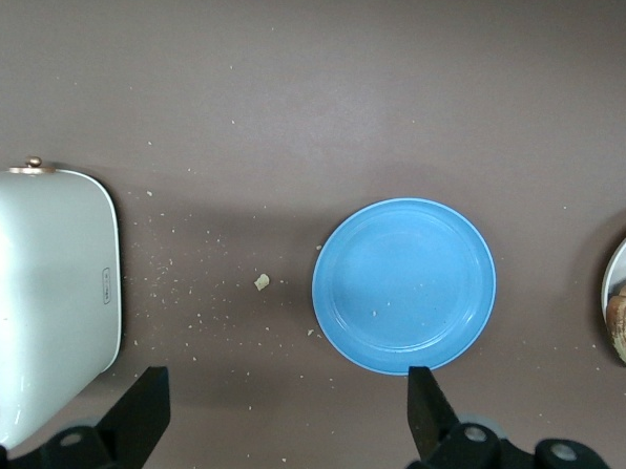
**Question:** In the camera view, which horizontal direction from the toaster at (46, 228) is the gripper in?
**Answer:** right

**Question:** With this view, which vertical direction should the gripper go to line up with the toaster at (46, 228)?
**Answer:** up

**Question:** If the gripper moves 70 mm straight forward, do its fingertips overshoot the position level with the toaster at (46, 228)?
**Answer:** no

